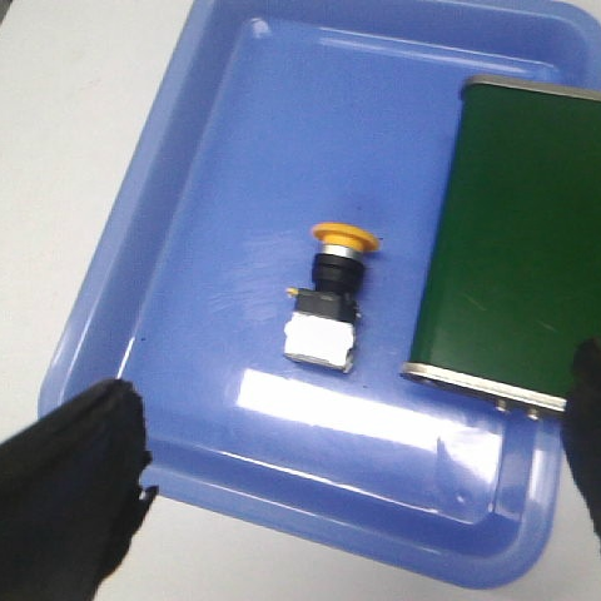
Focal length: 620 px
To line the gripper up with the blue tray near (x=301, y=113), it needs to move 2.9 cm to the left.
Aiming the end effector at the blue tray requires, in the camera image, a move up.
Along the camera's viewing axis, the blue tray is 39.6 cm out.
